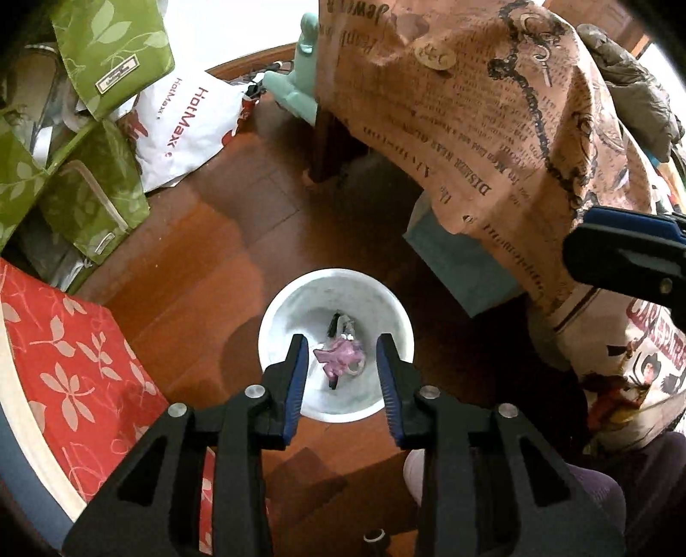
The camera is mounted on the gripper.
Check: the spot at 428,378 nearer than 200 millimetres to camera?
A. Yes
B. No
B
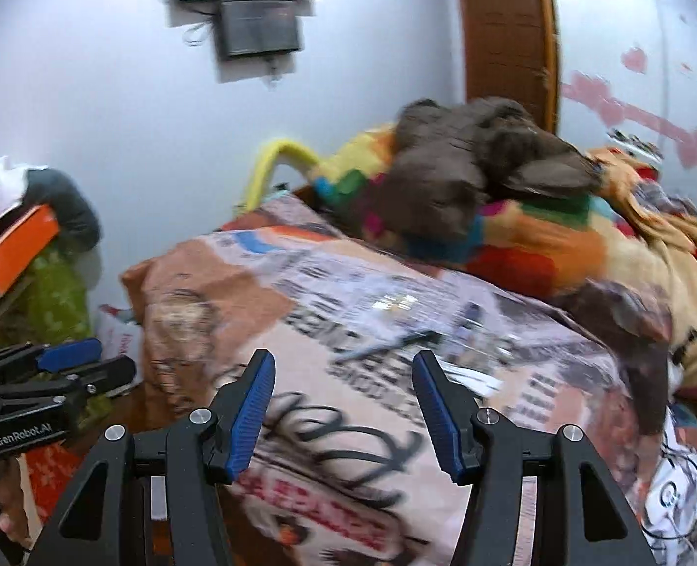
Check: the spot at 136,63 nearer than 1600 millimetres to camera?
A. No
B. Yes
B
